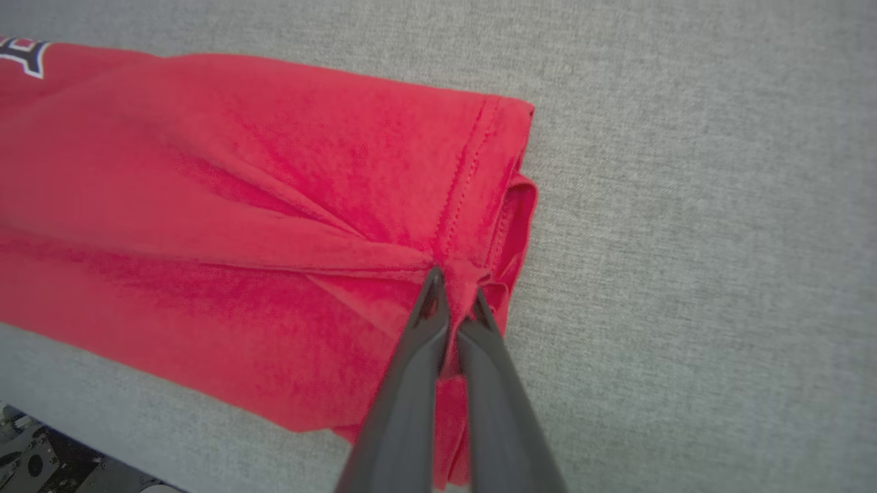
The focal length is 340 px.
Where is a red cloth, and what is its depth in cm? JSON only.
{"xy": [242, 192], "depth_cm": 12.2}
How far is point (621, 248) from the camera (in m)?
0.11
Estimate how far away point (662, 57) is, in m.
0.12
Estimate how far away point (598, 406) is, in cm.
10.9
